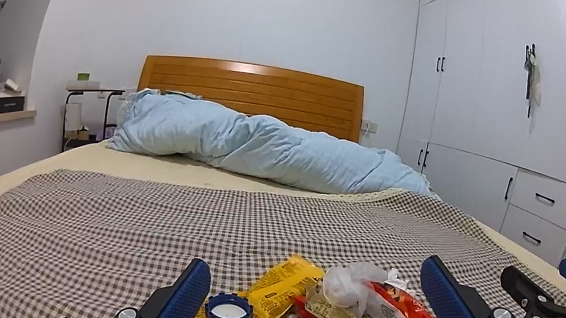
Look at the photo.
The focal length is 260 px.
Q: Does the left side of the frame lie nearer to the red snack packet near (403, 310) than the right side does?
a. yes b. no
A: b
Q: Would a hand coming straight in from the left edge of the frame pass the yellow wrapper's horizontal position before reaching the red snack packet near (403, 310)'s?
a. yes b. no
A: a
